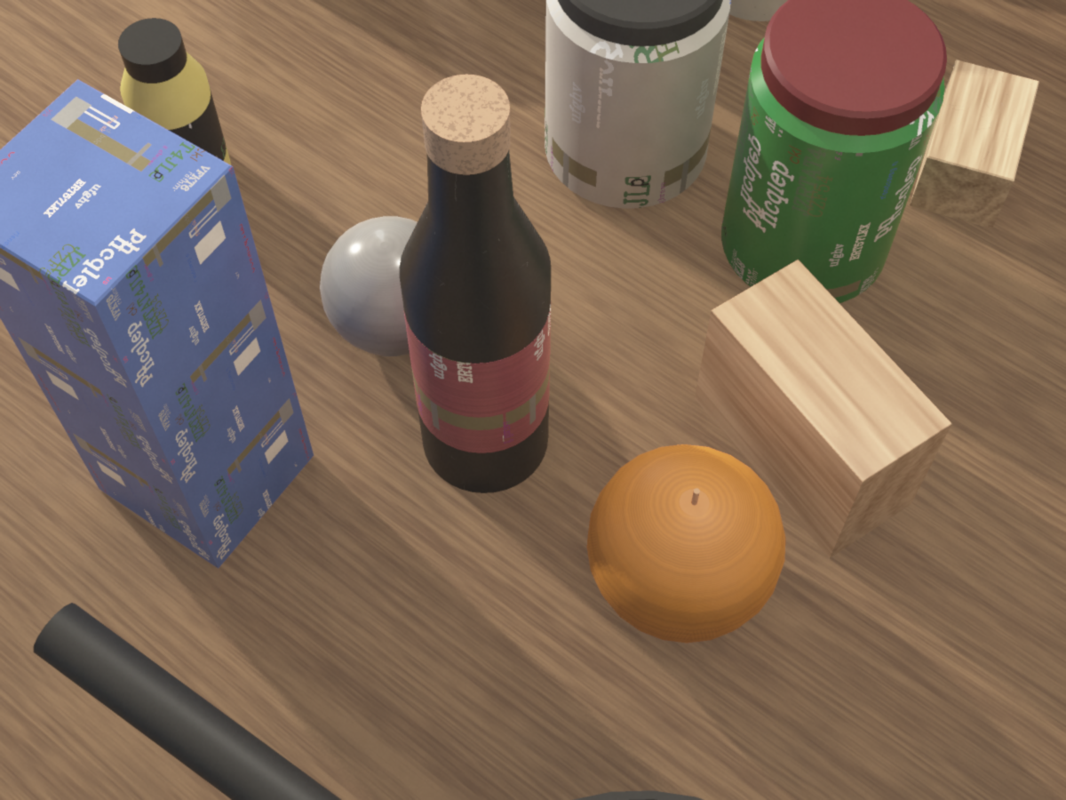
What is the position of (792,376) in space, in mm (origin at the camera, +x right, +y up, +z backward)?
(111, 10, -614)

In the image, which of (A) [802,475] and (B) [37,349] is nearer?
(B) [37,349]

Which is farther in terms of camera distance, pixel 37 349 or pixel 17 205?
pixel 37 349

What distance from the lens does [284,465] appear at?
658 millimetres

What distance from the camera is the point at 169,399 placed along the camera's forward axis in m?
0.539

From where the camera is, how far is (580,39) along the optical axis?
26.01 inches

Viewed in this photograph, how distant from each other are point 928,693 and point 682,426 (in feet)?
0.543

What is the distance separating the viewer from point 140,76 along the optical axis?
68.5cm

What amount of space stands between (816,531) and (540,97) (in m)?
0.295

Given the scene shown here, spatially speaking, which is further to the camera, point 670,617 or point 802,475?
point 802,475

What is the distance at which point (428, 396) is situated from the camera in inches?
24.12

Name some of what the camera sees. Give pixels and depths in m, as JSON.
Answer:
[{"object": "bottle", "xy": [476, 298], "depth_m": 0.542}, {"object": "box", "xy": [148, 318], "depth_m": 0.500}]

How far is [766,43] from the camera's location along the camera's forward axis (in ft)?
2.040

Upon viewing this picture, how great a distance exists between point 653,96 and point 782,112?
0.076m

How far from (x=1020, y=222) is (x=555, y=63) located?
0.260 meters

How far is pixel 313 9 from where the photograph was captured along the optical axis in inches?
32.60

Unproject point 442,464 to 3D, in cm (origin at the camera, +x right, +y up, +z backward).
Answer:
(-4.1, -3.0, -66.1)

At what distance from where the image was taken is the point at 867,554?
25.84 inches
